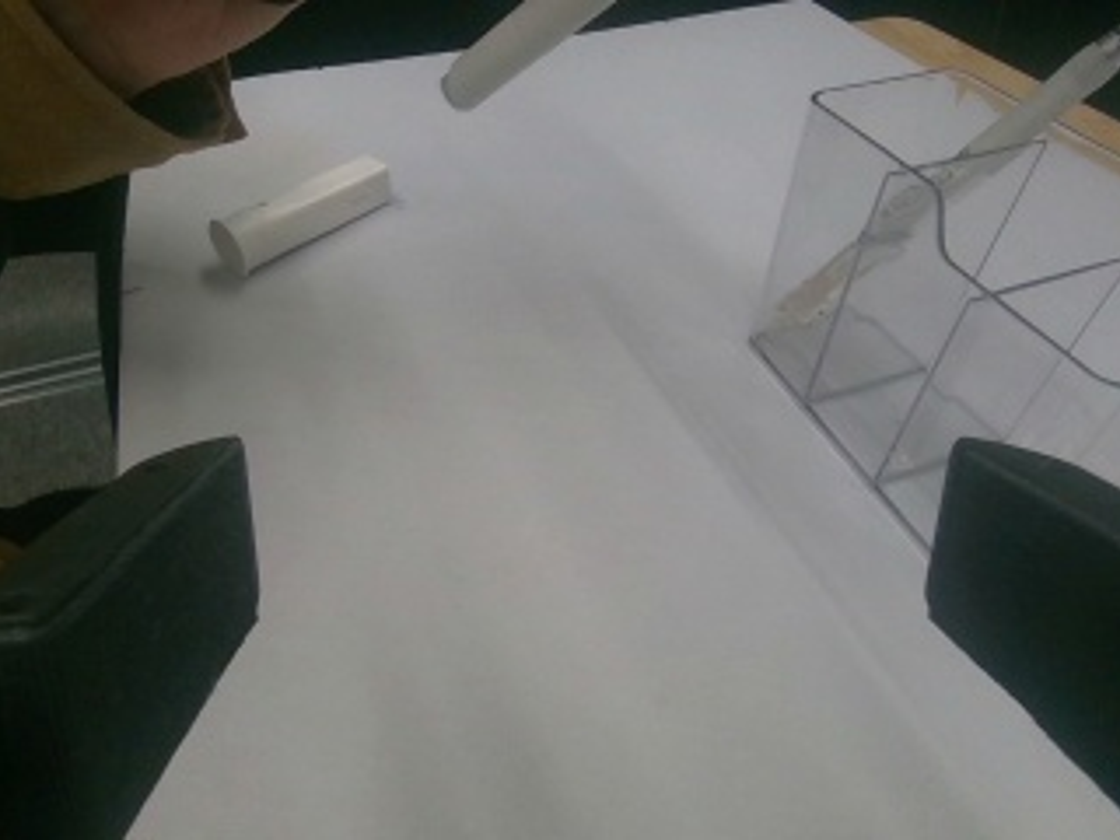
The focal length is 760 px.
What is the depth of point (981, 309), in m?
0.196
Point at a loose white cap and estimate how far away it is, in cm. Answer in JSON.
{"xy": [299, 211], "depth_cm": 34.7}
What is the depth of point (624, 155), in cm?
42.0
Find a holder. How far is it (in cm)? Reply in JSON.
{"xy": [999, 334], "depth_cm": 19.4}
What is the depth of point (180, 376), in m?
0.299
